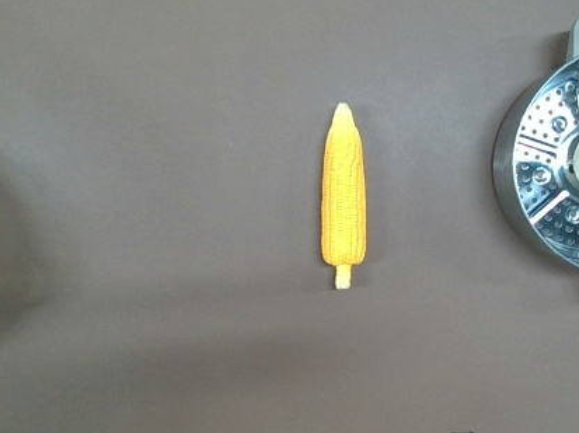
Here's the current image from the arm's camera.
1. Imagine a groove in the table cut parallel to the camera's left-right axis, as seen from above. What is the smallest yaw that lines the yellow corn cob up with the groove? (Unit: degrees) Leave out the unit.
89
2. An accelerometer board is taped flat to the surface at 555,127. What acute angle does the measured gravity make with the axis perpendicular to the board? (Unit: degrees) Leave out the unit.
2
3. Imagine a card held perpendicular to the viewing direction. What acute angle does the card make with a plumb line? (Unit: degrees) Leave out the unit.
83
